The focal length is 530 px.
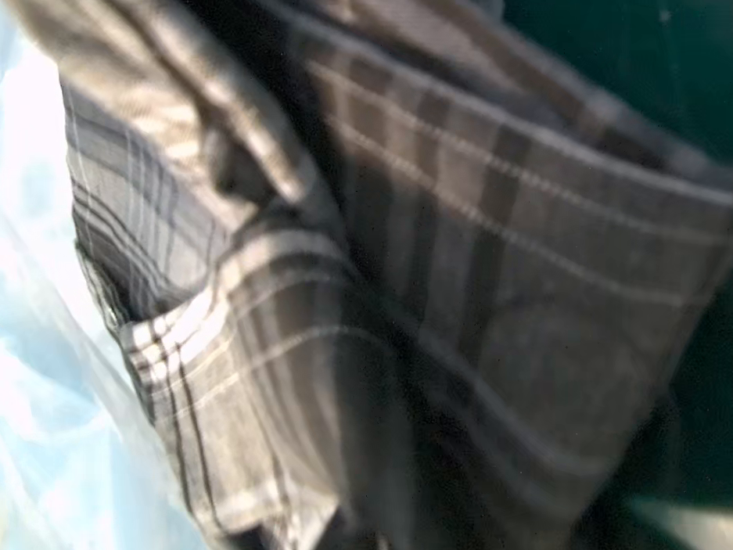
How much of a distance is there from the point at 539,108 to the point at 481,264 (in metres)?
0.022

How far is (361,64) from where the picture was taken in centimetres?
7.5

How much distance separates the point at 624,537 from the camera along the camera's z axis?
3.32 inches

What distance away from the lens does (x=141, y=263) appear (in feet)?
0.580

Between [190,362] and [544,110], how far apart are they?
11.8cm

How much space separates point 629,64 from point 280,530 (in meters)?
0.124

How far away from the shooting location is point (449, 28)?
6.5 centimetres

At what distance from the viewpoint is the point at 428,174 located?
0.075 metres

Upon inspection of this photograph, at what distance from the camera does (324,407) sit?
0.087m

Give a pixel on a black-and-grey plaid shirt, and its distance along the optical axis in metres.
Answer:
[436,241], 0.078 metres

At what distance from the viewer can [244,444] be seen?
0.138 meters

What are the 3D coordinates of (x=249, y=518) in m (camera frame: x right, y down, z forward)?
(-0.028, 0.056, 0.146)

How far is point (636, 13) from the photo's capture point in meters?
0.055

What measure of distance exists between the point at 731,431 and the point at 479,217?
4.1 cm

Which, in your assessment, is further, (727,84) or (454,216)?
(454,216)

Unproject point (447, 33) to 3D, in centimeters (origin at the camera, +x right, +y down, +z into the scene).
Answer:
(1.1, -3.0, 6.6)
